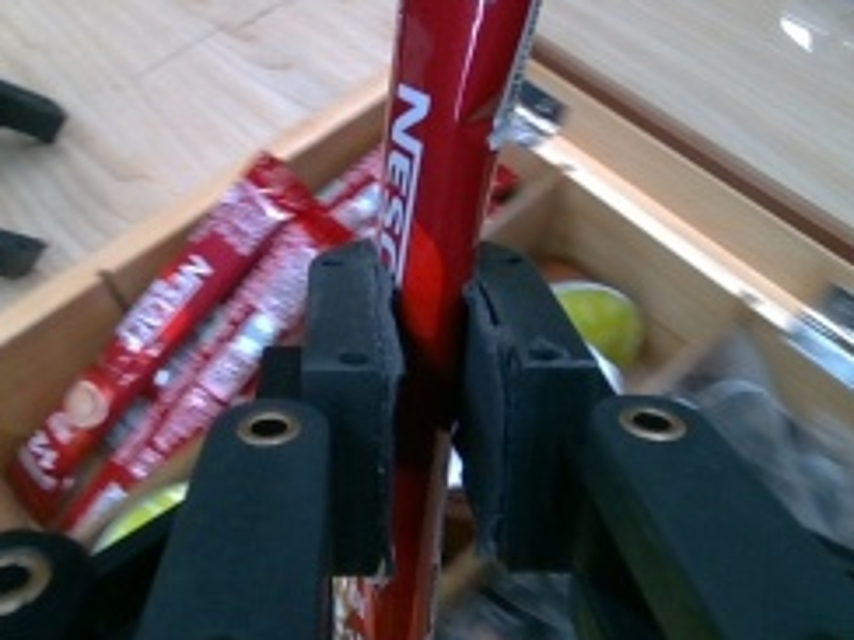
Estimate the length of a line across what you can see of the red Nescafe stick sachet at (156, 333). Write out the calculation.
Physical size ≈ 14.3 cm
Edges: (22, 498), (290, 171)
Size in the image = √((290 - 22)² + (498 - 171)²) = 423 px
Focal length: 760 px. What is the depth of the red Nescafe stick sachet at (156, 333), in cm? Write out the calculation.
Distance = focal length · physical size / size in the image = 760 · 14.3 / 423 = 25.7 cm
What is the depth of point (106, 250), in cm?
24.9
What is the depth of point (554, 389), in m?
0.074
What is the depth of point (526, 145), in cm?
26.1
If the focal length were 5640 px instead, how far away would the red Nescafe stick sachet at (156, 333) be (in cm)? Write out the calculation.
Distance = focal length · physical size / size in the image = 5640 · 14.3 / 423 = 190.7 cm
